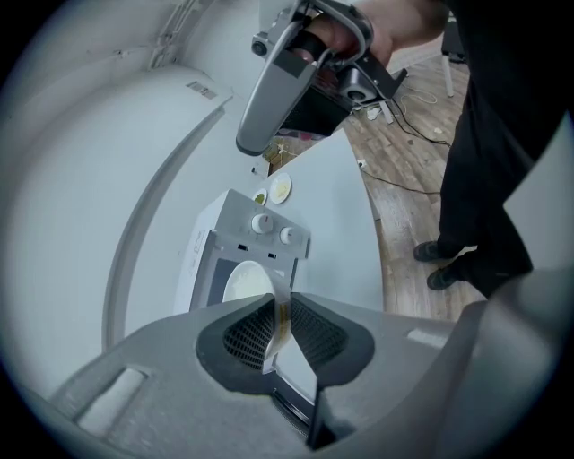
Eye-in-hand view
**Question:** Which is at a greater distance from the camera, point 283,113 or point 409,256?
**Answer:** point 409,256

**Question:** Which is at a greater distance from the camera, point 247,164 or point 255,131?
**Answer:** point 247,164

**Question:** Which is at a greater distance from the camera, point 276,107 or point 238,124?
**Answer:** point 238,124

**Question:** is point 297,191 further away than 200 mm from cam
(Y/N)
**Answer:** Y.

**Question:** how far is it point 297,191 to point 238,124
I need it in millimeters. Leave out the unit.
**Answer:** 2668

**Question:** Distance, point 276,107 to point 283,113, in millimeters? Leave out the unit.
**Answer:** 6

